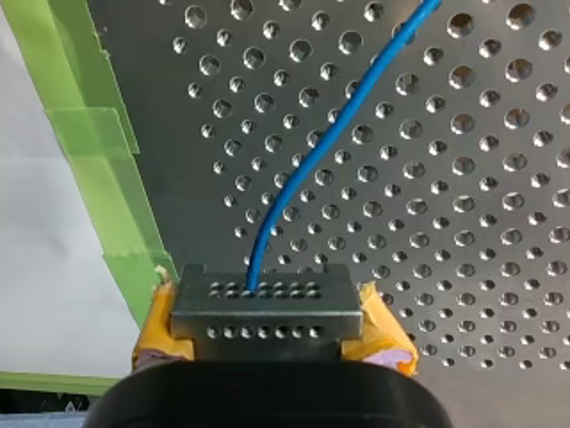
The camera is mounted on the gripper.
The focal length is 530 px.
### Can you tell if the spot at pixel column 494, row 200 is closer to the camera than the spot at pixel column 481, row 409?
Yes

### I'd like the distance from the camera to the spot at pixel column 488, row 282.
281 mm from the camera.

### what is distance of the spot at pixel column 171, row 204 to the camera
Approximately 285 mm.

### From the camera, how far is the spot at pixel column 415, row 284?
Approximately 287 mm.

